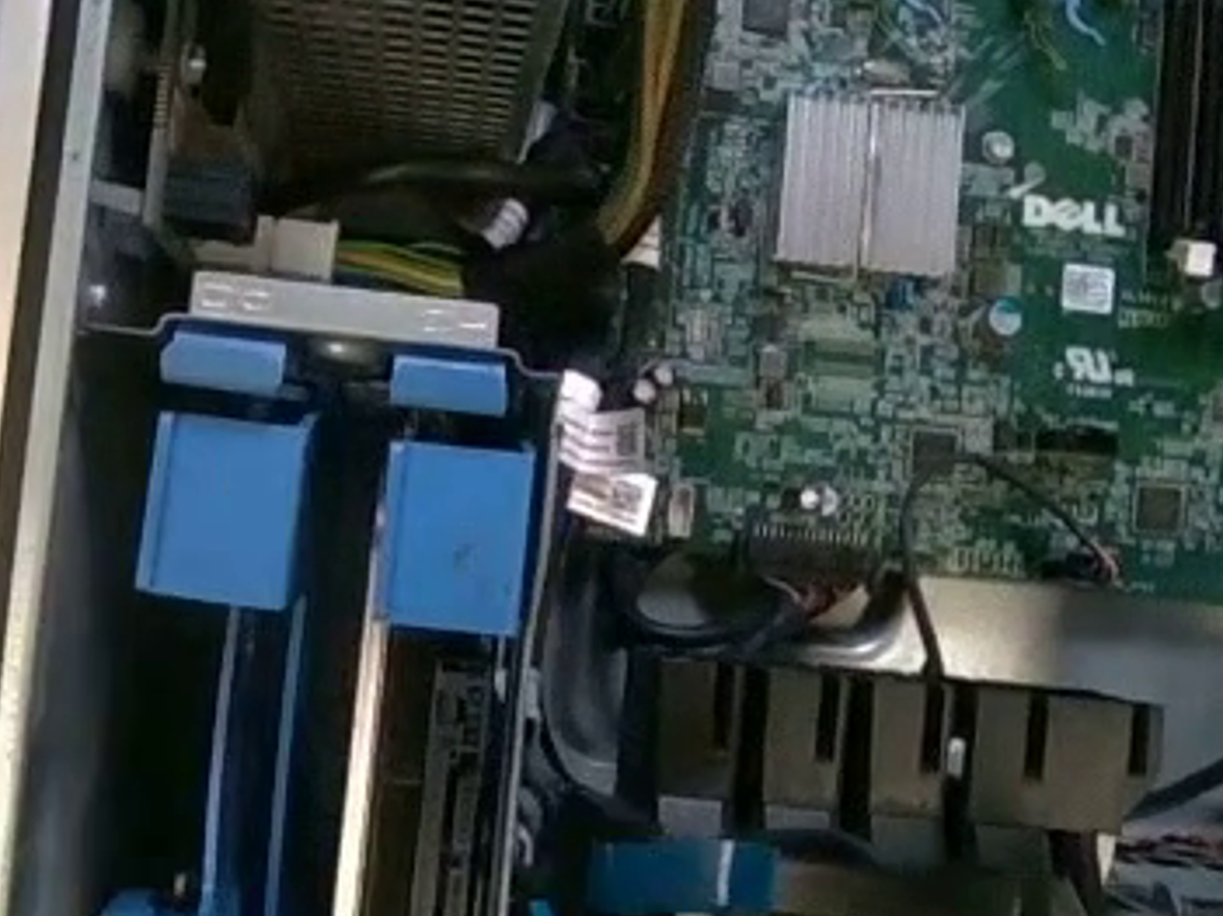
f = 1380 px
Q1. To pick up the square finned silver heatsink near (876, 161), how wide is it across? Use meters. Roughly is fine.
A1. 0.04

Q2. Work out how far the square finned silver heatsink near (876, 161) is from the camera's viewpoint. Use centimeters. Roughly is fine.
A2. 33

